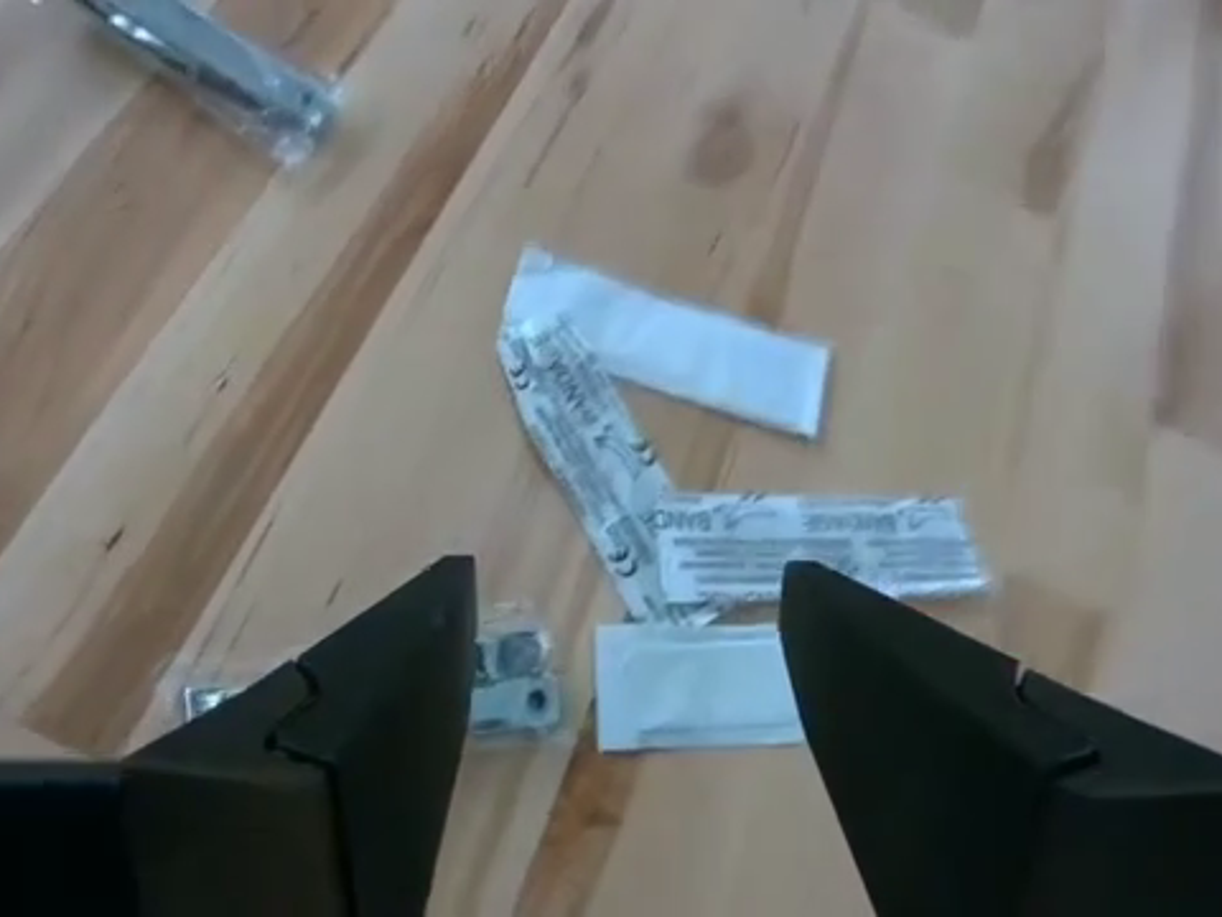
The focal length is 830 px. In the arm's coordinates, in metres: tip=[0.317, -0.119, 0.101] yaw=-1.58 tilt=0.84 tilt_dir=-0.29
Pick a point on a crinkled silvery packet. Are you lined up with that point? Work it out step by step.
Crinkled silvery packet: at (502, 686)
Going straight down, the gripper lands at: (496, 710)
Offset right in the image ≈ 0.001 m
Offset up in the image ≈ 0.005 m
Image right, in the arm's axes = (cos(yaw), sin(yaw)) = (cos(-1.58), sin(-1.58)) = (-0.009, -1.000)
Image up, in the arm's axes = (-sin(yaw), cos(yaw)) = (1.000, -0.009)
Move = offset right * image right + offset up * image up = 0.001 * (-0.009, -1.000) + 0.005 * (1.000, -0.009) = (0.005, -0.001) m
Target = tip + move = (0.317, -0.119) + (0.005, -0.001) = (0.322, -0.120) m
Length of the move = sqrt(0.005^2 + (-0.001)^2) = 0.005 m
Lined up (within 0.02 m)? 0.005 < 0.02, so yes
